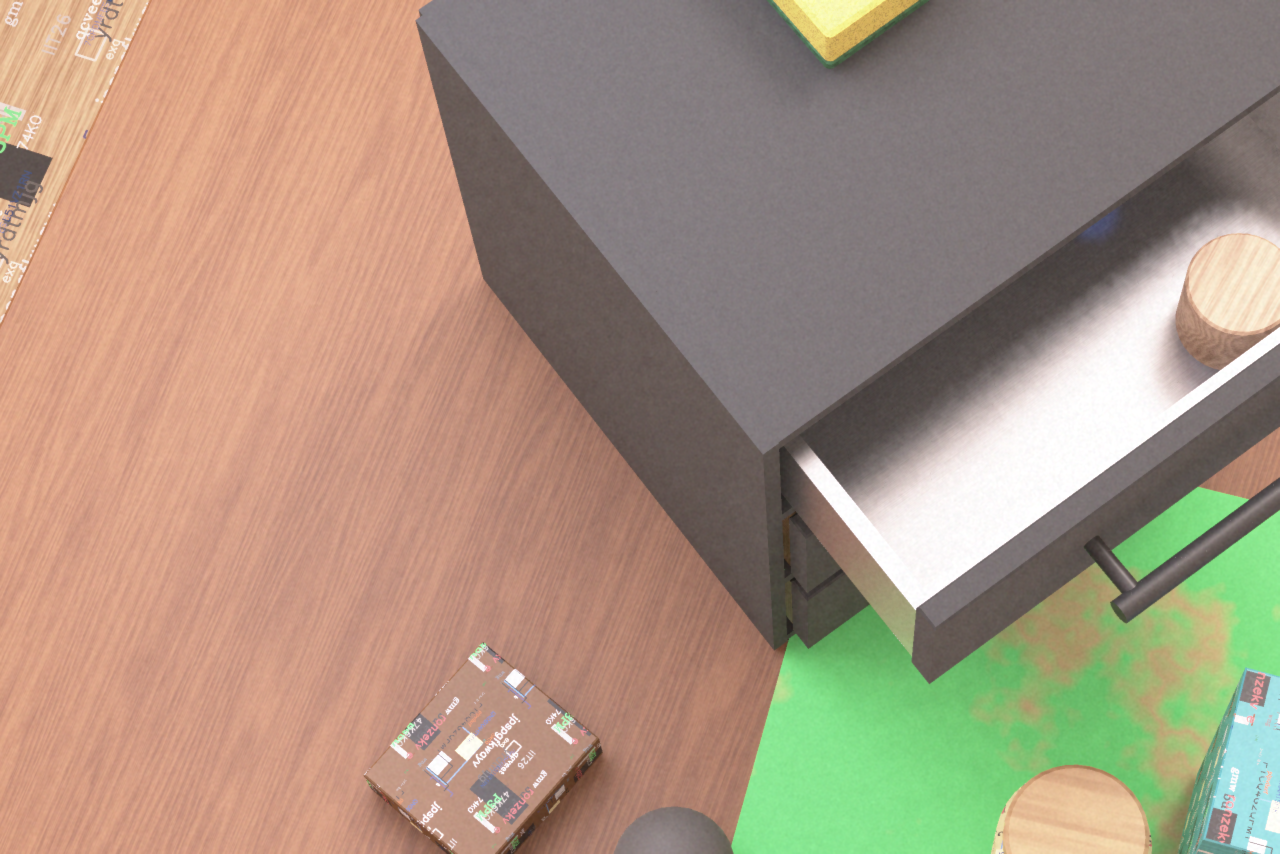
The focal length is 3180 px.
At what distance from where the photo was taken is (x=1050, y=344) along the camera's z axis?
4.469 ft

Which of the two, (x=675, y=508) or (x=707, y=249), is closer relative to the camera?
(x=707, y=249)

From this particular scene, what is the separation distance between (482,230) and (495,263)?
3.0 centimetres

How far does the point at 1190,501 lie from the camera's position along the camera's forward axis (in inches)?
60.46

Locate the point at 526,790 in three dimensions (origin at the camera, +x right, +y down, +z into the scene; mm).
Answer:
(-53, 169, 1476)

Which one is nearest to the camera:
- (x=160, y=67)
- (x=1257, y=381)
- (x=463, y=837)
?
(x=1257, y=381)

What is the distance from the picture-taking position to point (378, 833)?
150.4 cm

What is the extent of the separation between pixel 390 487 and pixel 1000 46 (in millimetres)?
413

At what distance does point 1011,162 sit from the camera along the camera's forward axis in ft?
4.253

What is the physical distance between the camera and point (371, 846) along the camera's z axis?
1.502m

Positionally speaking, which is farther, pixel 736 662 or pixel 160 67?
pixel 160 67

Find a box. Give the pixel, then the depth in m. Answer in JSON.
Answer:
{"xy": [484, 760], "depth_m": 1.482}

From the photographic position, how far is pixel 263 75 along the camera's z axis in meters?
1.644

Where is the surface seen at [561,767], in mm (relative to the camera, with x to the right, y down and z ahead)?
(-36, 158, 1479)

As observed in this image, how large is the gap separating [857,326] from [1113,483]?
0.119m

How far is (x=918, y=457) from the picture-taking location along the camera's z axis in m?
1.348

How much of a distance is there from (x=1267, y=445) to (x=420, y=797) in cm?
44.3

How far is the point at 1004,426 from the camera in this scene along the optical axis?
1.350m
